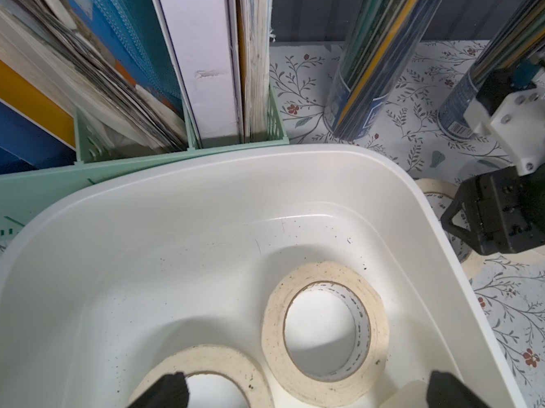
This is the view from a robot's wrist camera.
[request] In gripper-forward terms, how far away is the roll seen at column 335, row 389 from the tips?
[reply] 86 mm
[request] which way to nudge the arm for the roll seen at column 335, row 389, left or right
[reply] Right
